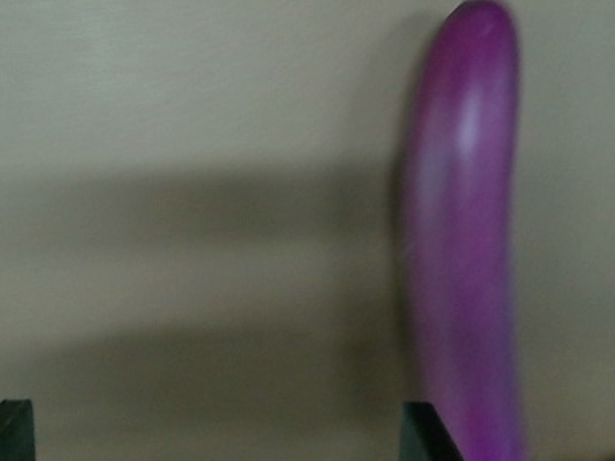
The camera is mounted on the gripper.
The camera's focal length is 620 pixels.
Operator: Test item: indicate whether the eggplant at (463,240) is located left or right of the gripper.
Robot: right
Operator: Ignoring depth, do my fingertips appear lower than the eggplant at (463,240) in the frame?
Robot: yes
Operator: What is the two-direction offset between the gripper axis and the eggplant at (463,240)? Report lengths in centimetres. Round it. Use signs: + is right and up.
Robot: 8, 4
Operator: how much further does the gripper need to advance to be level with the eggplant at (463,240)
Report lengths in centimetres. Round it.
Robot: 6
